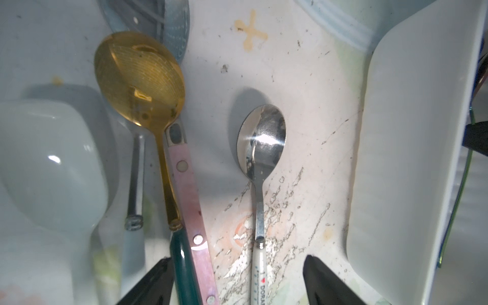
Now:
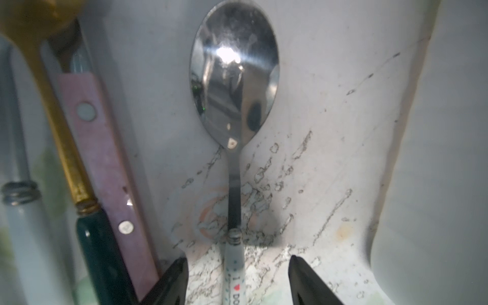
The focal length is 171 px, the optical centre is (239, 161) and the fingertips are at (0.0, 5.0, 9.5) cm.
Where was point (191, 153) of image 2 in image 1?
[231, 186]
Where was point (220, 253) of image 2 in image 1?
[247, 257]
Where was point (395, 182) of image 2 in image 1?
[355, 196]
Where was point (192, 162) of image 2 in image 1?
[231, 192]
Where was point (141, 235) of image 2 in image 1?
[206, 245]
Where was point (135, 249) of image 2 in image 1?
[202, 255]
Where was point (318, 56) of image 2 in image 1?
[304, 123]
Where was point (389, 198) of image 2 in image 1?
[353, 207]
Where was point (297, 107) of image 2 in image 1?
[294, 153]
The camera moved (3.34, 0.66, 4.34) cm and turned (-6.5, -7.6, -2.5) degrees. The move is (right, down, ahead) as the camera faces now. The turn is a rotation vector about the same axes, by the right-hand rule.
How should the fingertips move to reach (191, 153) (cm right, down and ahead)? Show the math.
Match in image 1: (231, 186)
Lens distortion: small
Corrected for the turn = (231, 186) rotated by (6.5, 7.6, 2.5) degrees = (253, 167)
Shift in x = 253 - 191 = 62 px
Pixels from centre = 253 - 239 = 14 px
Depth = (focal length * move right - pixels from centre * move ahead) / shift = (171 * 3.34 - 14 * 4.34) / 62 = (571.14 - 60.76) / 62 = 510.38 / 62 = 8.2 cm
Right of the camera = (x - centre x) * depth / focal length = (191 - 239) * 8.2 / 171 = -2.3 cm
Down from the camera = (y - centre y) * depth / focal length = (153 - 161) * 8.2 / 171 = -0.4 cm
From the fingertips = (right, down, depth) - fingertips = (-2.3, -0.4, 8.2) - (0.0, 5.0, 9.5) = (-2.3, -5.4, -1.3) cm
Is that point where the fingertips would close? no
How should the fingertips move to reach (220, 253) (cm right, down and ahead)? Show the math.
Match in image 1: (247, 257)
Lens distortion: small
Corrected for the turn = (247, 257) rotated by (6.5, 7.6, 2.5) degrees = (265, 235)
Shift in x = 265 - 220 = 45 px
Pixels from centre = 265 - 239 = 26 px
Depth = (focal length * move right - pixels from centre * move ahead) / shift = (171 * 3.34 - 26 * 4.34) / 45 = (571.14 - 112.84) / 45 = 458.3 / 45 = 10.2 cm
Right of the camera: about -1.1 cm
Down from the camera: about 5.1 cm
From the fingertips = (right, down, depth) - fingertips = (-1.1, 5.1, 10.2) - (0.0, 5.0, 9.5) = (-1.1, 0.1, 0.7) cm
Is that point where the fingertips would close? maybe
